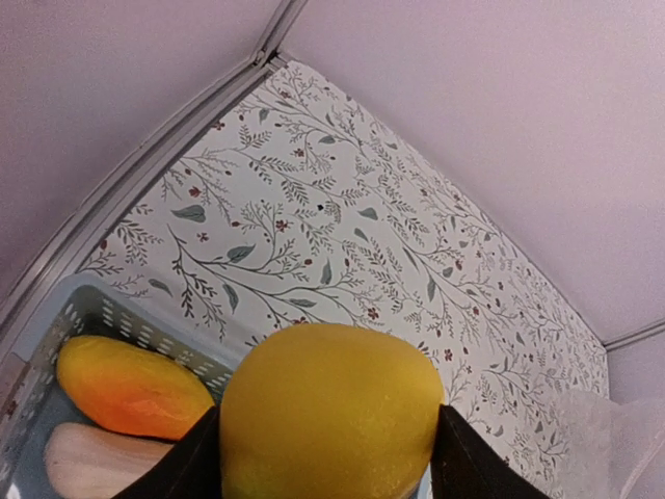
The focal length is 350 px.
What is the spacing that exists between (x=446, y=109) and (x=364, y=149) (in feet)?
0.56

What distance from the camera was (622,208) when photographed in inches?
21.24

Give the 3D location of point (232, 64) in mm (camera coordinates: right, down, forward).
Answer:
(-147, -272, 477)

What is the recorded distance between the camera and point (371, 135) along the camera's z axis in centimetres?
53.7

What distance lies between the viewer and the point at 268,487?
65 mm

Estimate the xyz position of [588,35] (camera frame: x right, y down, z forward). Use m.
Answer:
(0.387, -0.312, 0.366)

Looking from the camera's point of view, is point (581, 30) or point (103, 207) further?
point (581, 30)

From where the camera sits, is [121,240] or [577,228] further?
[577,228]

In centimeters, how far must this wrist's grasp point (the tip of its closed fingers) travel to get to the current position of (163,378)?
15.1

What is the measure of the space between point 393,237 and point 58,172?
386 millimetres

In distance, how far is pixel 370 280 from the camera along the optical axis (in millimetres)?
405

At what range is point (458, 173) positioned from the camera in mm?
620

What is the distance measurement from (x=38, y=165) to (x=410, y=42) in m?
0.51

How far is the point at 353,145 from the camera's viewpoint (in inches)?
19.67

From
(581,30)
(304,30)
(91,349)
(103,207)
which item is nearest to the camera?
(91,349)

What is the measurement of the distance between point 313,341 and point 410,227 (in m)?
0.42

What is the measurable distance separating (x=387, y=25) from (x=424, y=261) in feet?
1.19

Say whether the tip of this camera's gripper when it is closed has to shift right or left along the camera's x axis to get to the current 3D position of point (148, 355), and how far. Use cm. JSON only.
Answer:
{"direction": "left", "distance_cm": 11.9}

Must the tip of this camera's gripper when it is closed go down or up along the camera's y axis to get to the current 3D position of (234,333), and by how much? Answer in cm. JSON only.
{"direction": "down", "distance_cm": 2.5}

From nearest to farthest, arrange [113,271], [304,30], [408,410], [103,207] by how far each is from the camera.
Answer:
1. [408,410]
2. [113,271]
3. [103,207]
4. [304,30]

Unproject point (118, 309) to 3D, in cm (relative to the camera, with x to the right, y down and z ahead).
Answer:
(-12.7, 3.9, 18.6)

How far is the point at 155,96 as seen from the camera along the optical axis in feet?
1.04

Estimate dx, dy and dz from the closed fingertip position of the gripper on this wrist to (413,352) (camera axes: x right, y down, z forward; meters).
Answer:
(0.023, -0.021, 0.001)

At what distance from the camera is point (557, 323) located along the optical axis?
2.109ft

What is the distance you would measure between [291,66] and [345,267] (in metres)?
0.34

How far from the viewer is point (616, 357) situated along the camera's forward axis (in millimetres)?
790

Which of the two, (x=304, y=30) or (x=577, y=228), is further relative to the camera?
(x=577, y=228)
